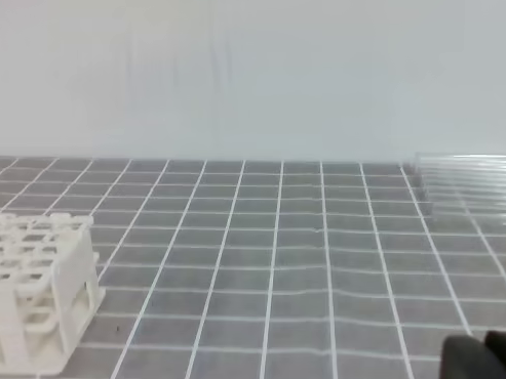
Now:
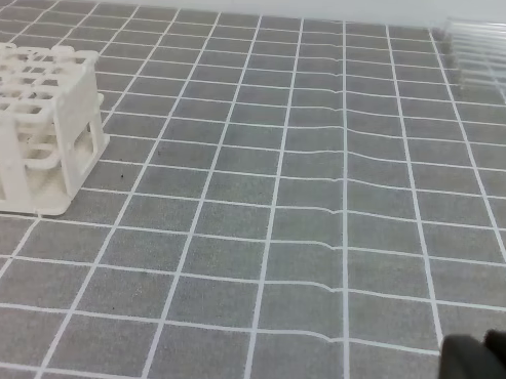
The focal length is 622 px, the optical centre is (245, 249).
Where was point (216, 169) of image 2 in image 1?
[207, 316]
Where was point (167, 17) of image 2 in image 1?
[158, 169]
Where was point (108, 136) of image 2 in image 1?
[103, 290]
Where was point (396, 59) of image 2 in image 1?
[372, 196]
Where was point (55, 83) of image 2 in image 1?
[54, 250]
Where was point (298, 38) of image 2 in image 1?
[279, 180]
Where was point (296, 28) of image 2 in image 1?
[277, 171]
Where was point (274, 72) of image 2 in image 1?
[259, 215]
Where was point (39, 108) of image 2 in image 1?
[39, 275]
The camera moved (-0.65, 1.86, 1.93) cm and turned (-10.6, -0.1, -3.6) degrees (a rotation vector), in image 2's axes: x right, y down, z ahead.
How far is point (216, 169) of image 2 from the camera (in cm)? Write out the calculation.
In image 1: (207, 316)
Lens distortion: small
With the camera's turn undone = (207, 316) rotated by (10.6, 0.1, 3.6) degrees = (208, 198)
Shift in y = 198 − 169 = 29 px
Pixels from centre = 198 − 249 = -51 px
Depth = (focal length × move down − pixels from centre × move ahead) ÷ shift = (622 × 1.86 − (-51) × 1.93) ÷ 29 = (1156.92 − (-98.43)) ÷ 29 = 1255.35 ÷ 29 = 43.3 cm
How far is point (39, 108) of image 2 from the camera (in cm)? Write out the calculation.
In image 1: (39, 275)
Lens distortion: small
With the camera's turn undone = (39, 275) rotated by (10.6, 0.1, 3.6) degrees = (40, 146)
Shift in y = 146 − 108 = 38 px
Pixels from centre = 146 − 249 = -103 px
Depth = (focal length × move down − pixels from centre × move ahead) ÷ shift = (622 × 1.86 − (-103) × 1.93) ÷ 38 = (1156.92 − (-198.79)) ÷ 38 = 1355.71 ÷ 38 = 35.7 cm
